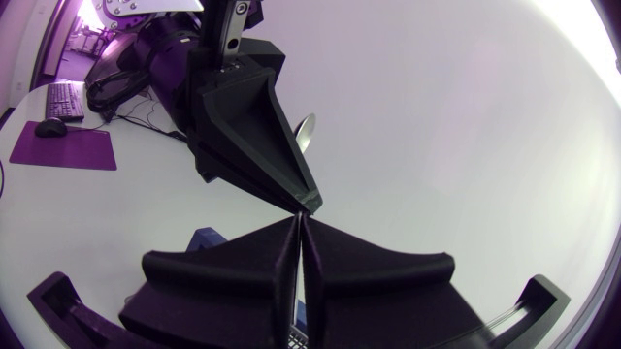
What's the spatial distance between the spot at 296,338 and the spot at 383,166, in cm?
Answer:
55.8 centimeters
Estimate depth: the spot at 400,12. Answer in cm.
Answer:
60.5 centimeters
Compare the depth of the spot at 250,228 and the spot at 322,78; which is closer to the camera?
Answer:
the spot at 250,228
Has the spot at 224,222 got more than 20 centimeters of space between it and the camera? Reply YES or NO.
Answer:
YES
Given 100 centimeters, is the spot at 355,54 nearer the camera than that? Reply YES or NO.
Answer:
YES
Give me the range from the camera to the spot at 296,338. Answer in cm.
Answer:
19.7 centimeters
